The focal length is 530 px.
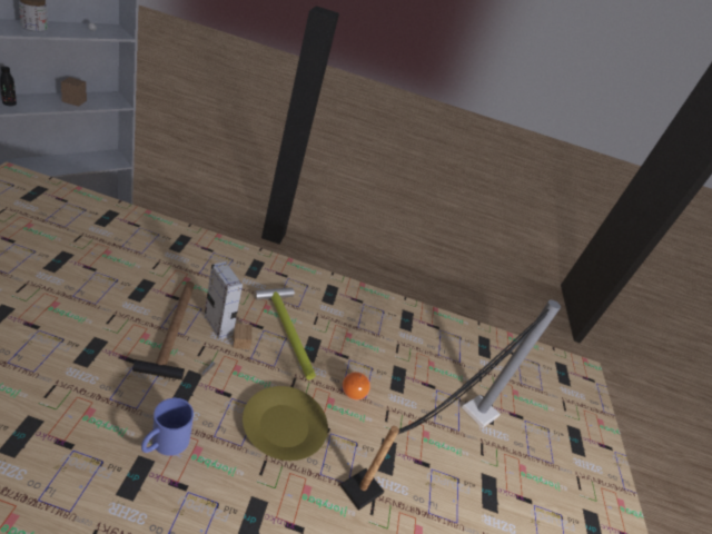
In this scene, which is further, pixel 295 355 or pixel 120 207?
pixel 120 207

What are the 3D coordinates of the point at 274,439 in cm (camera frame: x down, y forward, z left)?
(37.1, 113.1, 17.6)

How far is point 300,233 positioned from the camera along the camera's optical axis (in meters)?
2.847

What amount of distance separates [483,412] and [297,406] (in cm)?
47.1

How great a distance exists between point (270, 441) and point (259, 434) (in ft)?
0.091

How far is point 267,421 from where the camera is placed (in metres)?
1.162

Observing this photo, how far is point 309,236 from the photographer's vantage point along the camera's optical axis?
2.846 m

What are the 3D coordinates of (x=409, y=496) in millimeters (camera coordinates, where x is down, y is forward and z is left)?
(482, 1127, -112)

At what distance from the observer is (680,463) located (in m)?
2.310

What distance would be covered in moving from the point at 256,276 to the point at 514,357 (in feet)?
2.411

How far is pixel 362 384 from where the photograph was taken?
1254mm

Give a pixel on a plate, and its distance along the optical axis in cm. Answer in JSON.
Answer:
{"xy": [285, 423], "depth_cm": 117.1}

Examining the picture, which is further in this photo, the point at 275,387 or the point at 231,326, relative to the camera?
the point at 231,326

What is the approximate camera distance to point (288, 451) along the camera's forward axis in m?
1.115

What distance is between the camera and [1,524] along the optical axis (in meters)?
0.855

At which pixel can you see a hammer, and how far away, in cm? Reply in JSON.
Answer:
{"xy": [168, 343], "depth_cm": 122.1}

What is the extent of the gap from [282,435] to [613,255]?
2112 millimetres

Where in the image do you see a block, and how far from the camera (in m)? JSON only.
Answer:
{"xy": [243, 336], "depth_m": 1.292}

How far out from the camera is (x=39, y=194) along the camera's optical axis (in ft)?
5.071

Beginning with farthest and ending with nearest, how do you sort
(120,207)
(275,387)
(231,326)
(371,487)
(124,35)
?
(124,35)
(120,207)
(231,326)
(275,387)
(371,487)
